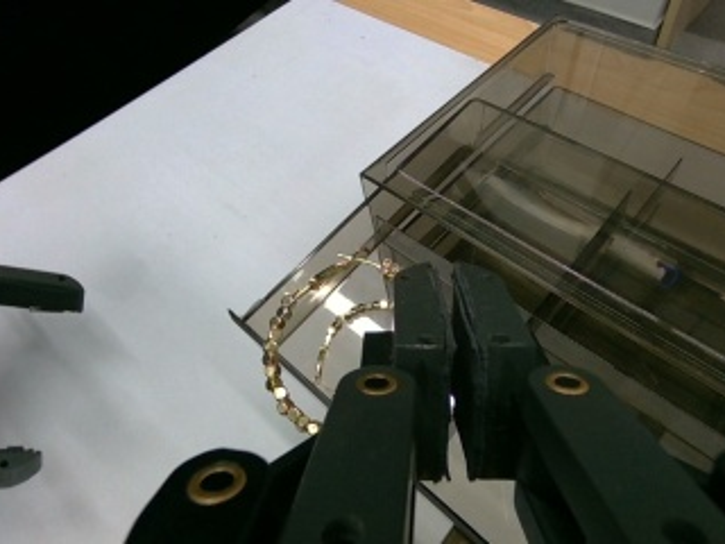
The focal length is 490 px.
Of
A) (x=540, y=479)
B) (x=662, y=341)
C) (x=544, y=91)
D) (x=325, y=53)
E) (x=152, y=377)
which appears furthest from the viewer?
(x=325, y=53)

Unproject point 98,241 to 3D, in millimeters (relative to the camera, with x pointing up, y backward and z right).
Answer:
(20, -337, -173)

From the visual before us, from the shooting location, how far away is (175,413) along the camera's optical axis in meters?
0.259

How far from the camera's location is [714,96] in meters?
0.201

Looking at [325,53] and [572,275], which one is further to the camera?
[325,53]

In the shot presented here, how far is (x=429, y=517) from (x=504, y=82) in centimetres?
19.4

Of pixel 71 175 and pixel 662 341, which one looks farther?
pixel 71 175

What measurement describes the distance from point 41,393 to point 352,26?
1.188ft

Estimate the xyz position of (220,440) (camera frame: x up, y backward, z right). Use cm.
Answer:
(-8.3, -24.7, -6.9)

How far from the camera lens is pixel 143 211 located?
34.6 centimetres

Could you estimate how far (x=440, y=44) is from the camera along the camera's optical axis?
0.398 m

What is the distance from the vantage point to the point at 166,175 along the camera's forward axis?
362 millimetres

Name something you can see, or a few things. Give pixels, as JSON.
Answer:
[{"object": "smoky see-through organiser box", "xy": [644, 146]}]

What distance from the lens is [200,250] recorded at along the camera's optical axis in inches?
12.52

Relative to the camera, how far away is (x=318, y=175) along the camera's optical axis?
0.337 m

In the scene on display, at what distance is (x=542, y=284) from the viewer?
0.151 metres

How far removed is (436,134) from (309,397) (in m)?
0.142

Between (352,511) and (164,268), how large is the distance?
292 millimetres
